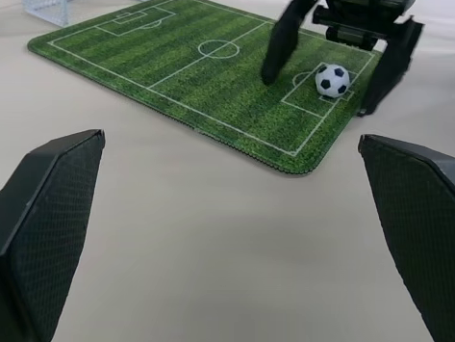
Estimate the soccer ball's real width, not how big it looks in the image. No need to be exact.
approximately 2 cm
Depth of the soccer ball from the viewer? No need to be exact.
approximately 25 cm
